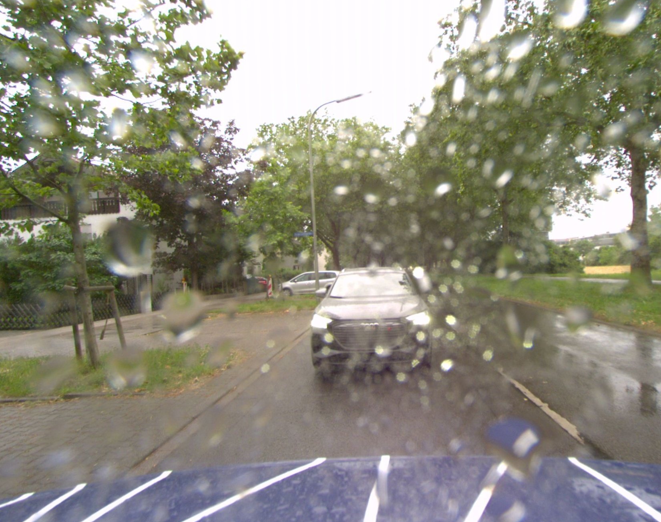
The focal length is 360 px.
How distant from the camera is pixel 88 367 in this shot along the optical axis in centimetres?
620

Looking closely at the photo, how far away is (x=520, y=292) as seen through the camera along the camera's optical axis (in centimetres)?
1674

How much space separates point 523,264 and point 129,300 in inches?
1809

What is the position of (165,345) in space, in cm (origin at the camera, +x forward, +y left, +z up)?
(980, 399, -213)

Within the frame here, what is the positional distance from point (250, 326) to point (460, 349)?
7.51 metres

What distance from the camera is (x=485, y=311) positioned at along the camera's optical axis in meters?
12.6

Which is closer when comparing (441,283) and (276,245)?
(276,245)

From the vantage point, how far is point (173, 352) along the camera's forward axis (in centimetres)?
885

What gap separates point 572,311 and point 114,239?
84.1ft

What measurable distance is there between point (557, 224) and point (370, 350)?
40539mm

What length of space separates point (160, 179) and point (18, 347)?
7564 millimetres

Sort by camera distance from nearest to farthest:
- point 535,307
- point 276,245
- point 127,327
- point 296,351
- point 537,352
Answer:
point 537,352, point 296,351, point 535,307, point 127,327, point 276,245

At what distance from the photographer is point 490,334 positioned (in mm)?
8308

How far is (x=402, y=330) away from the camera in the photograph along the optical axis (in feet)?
16.0

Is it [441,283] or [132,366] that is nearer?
[132,366]

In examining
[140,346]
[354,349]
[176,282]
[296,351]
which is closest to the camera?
[354,349]

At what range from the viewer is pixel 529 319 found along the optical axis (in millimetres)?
10418

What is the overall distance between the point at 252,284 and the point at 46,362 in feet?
78.1

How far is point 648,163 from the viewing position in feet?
35.9

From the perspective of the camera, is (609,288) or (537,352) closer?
(537,352)

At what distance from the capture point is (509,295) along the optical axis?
16.6 metres

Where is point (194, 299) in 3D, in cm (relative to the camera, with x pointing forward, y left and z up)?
(2395, 805, -240)

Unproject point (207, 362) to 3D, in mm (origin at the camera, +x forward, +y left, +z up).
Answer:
(6888, 2127, -1816)
